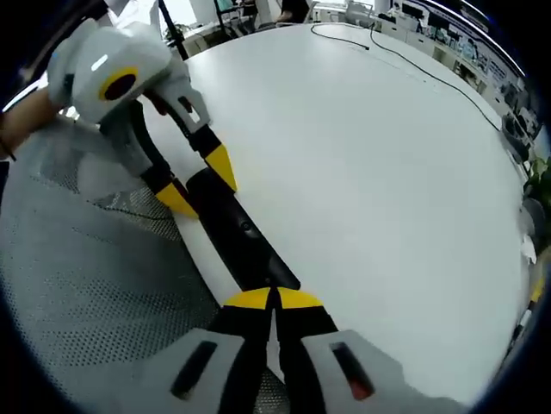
**Question:** Which one is less deep in the scene, the white tabletop at <370, 155> or point <318, 235>?
**Answer:** point <318, 235>

**Question:** Which one is less deep in the scene, point <238, 91> or point <203, 166>?
**Answer:** point <203, 166>

**Question:** Which one is less deep in the scene, point <408, 134> or point <386, 275>?
**Answer:** point <386, 275>

**Question:** Which one is less deep in the scene, point <317, 359> or point <294, 106>?
**Answer:** point <317, 359>

**Question:** How long would a straight line from point <318, 235> to the white tabletop at <370, 155> be? Answer in centimetres. A rough figure will do. Digits only.
**Answer:** 11

**Question:** What's the spatial distance between point <294, 106> and point <386, 275>? Answer in centimetres. A rough figure will do. Digits only.
**Answer:** 23

